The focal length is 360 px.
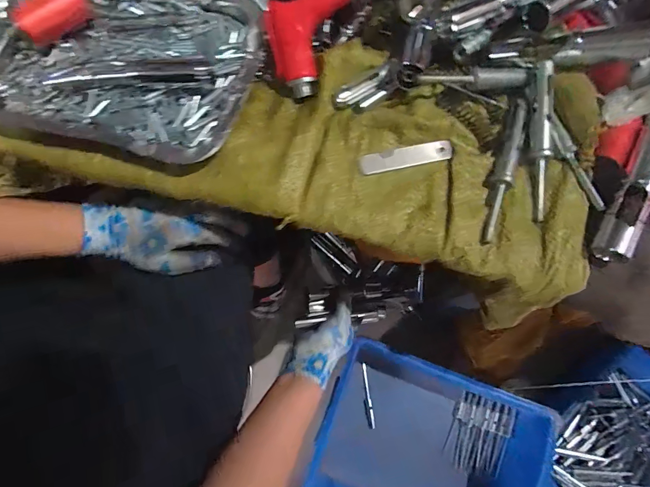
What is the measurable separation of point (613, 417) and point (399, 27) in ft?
2.970

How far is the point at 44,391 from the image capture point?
1.053 ft

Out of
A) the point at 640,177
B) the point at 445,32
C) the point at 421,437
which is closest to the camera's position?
the point at 640,177

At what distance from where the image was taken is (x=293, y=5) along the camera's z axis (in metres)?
0.311

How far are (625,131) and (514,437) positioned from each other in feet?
1.758

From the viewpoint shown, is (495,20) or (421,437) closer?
(495,20)

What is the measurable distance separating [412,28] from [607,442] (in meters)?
0.909

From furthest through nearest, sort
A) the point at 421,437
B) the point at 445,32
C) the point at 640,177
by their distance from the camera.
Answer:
the point at 421,437
the point at 445,32
the point at 640,177

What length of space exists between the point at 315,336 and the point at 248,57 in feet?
1.087

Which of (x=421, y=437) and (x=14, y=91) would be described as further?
(x=421, y=437)

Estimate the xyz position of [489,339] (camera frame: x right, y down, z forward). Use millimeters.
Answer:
(368, 215, 801)

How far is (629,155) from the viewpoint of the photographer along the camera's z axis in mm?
306

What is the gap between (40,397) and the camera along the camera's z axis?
317mm

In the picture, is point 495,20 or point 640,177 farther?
point 495,20

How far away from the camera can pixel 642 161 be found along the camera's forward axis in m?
0.300

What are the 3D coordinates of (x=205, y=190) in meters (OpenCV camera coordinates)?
(-0.109, -0.048, 0.327)

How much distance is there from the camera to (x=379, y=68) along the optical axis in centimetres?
34.7

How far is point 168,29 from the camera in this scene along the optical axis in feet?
1.122

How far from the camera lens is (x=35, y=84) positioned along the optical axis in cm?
35.0

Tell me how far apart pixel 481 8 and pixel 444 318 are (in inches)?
25.63

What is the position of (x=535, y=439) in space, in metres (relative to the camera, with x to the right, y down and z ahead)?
(0.347, 0.323, 0.591)

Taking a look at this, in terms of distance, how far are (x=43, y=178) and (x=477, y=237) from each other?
0.484 meters

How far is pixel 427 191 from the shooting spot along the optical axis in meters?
0.321
